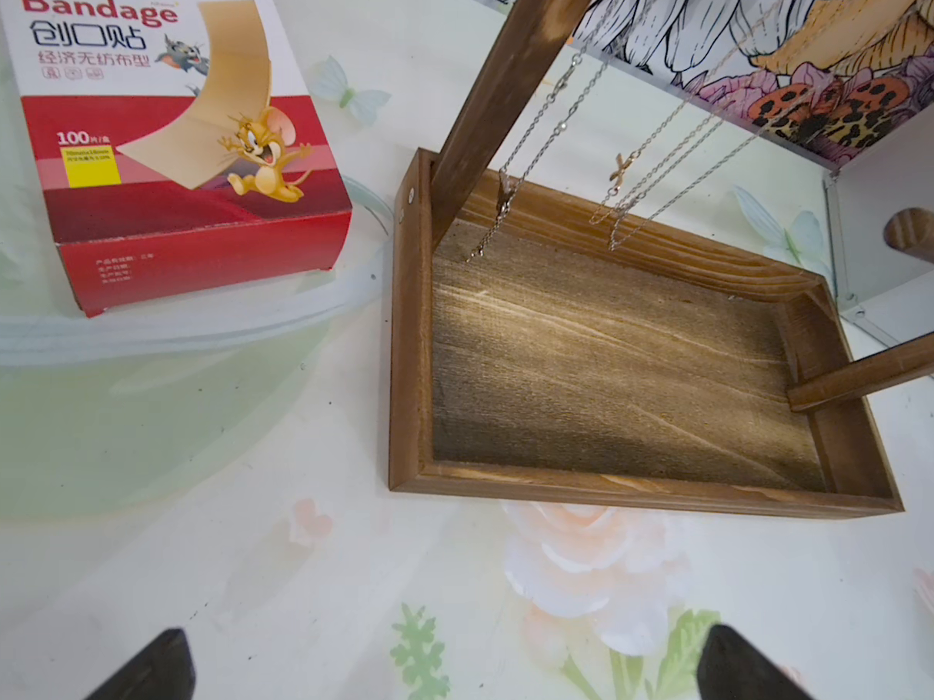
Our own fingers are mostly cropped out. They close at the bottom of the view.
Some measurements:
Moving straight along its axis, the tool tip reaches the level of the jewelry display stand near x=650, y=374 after 21 cm.
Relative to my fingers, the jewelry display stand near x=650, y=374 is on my right.
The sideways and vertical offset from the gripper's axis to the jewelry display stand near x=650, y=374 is 12 cm right and 5 cm down.
